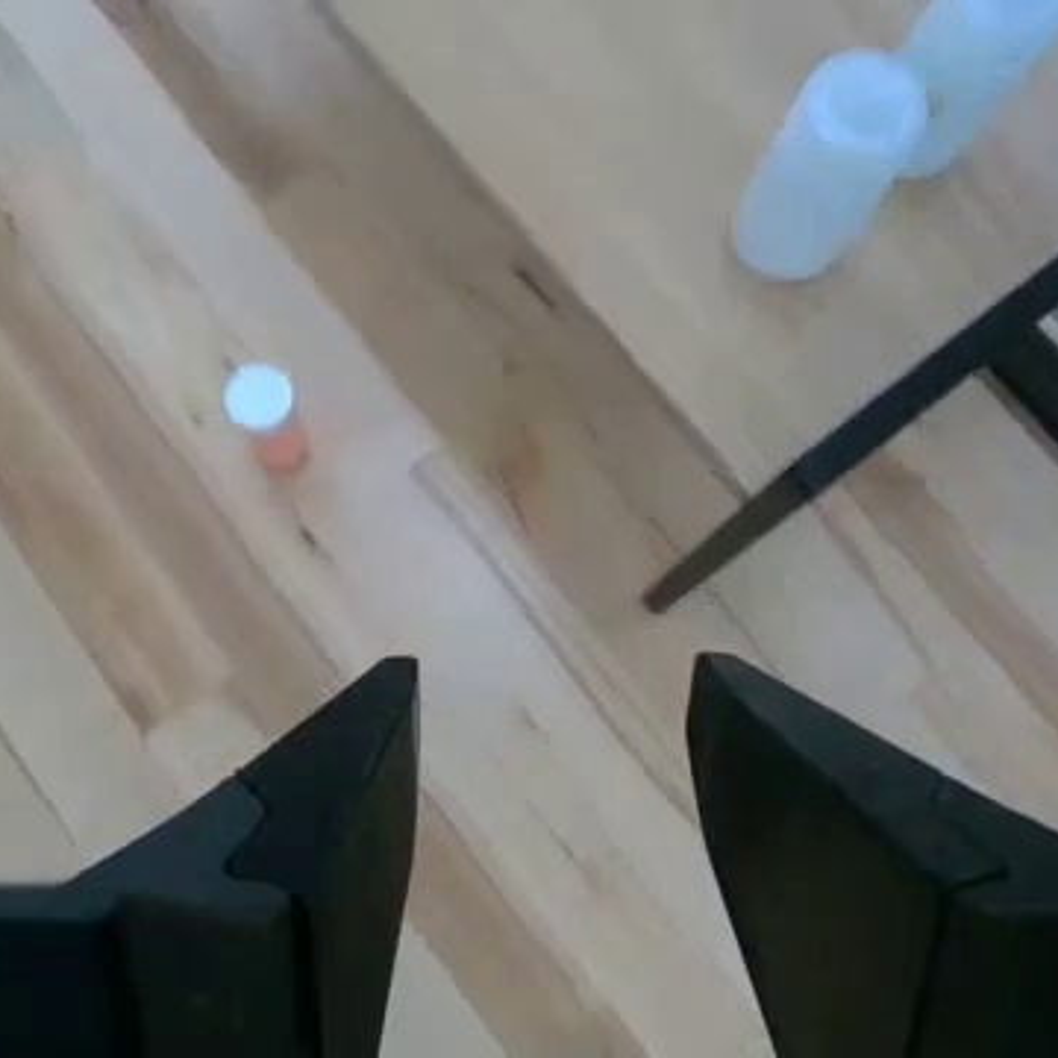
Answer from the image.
**From which side of the photo should a sideways-moving cover start so that the small orange bottle near (x=263, y=407) stays visible longer than the white bottle near (x=839, y=157), left or right?**
right

**Starting from the middle of the photo, should the arm slide left or right to avoid the white bottle near (x=839, y=157)?**
left

**With y pointing up, when moving the mouse from the small orange bottle near (x=263, y=407) to the white bottle near (x=839, y=157), is the vertical offset negative or positive?**
positive

